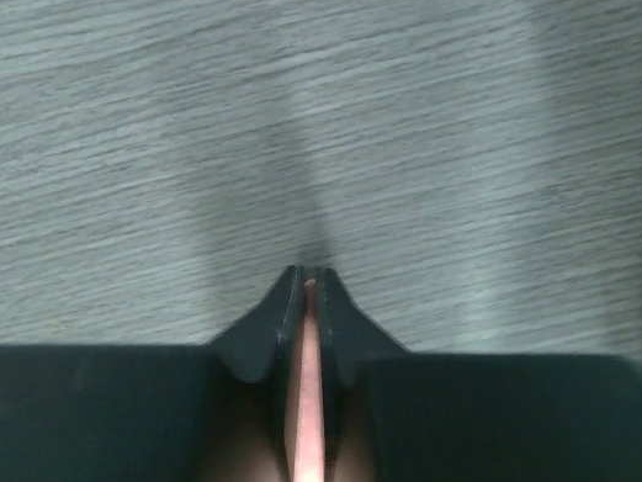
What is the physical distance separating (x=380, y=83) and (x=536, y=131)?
0.049 m

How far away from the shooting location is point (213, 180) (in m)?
0.150

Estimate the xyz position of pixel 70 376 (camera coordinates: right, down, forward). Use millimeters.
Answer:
(-17, 9, 33)

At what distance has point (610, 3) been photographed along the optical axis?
0.453 feet

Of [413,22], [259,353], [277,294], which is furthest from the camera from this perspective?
[413,22]

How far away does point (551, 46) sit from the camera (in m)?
0.140

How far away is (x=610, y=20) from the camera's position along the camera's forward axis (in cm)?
13.9

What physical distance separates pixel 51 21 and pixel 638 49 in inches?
7.06

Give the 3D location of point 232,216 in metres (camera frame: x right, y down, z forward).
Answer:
(-0.028, -0.008, 0.151)

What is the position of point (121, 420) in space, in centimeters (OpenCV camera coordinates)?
(-1.3, 1.2, 3.2)

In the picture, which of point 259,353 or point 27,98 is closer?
point 259,353

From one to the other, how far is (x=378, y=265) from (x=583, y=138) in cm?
7.2

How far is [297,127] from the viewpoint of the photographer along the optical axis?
0.482 ft

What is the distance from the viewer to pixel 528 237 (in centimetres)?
14.8

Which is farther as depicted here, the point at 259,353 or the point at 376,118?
the point at 376,118

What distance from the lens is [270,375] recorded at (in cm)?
7.3

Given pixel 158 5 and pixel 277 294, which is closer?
pixel 277 294

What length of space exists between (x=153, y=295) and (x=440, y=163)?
100mm

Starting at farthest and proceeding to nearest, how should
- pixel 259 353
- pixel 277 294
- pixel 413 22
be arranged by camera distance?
1. pixel 413 22
2. pixel 277 294
3. pixel 259 353

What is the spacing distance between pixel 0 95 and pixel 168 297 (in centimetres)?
8.4

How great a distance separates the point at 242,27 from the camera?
144 millimetres

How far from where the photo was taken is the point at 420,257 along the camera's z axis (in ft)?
0.492

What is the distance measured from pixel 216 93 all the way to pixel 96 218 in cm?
5.6
